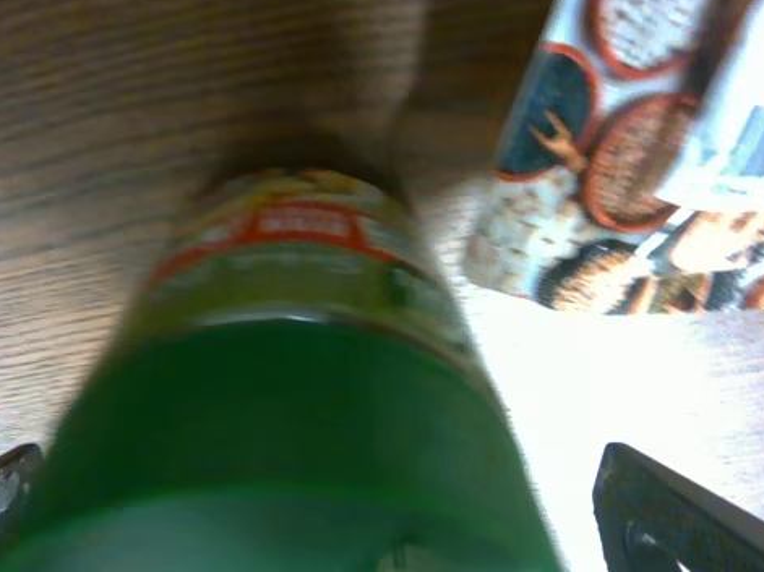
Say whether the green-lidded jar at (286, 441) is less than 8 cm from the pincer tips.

Yes.

